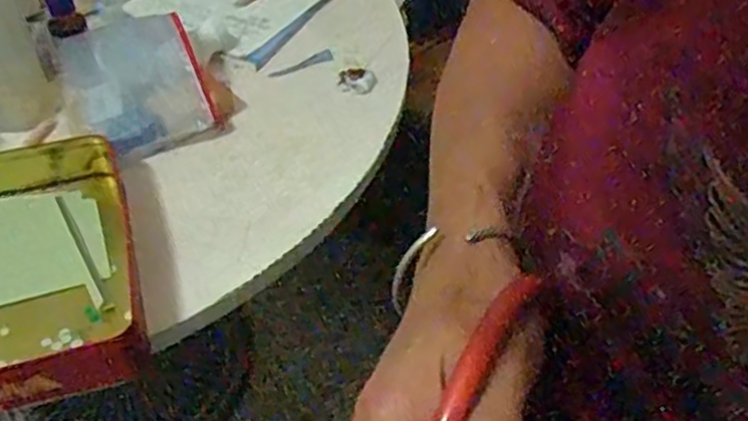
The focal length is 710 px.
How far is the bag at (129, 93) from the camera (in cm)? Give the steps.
Opposite edges: (67, 116), (200, 63)
Physical size ~ 16.4 cm
Size in pixels = sqrt((200 - 67)**2 + (116 - 63)**2) = 143 px
Distance from the camera = focal length * physical size / size in pixels = 710 * 16.4 / 143 = 81.4 cm
